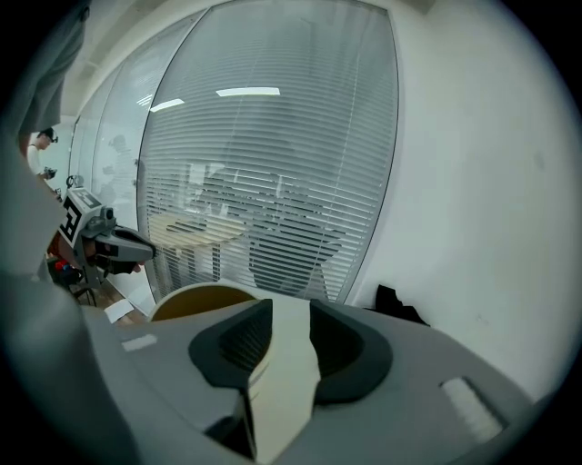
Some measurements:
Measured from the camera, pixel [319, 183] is 444 millimeters away.
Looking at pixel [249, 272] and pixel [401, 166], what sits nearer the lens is pixel [401, 166].
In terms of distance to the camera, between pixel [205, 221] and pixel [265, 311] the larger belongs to pixel [205, 221].
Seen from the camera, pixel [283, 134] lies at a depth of 414 millimeters.
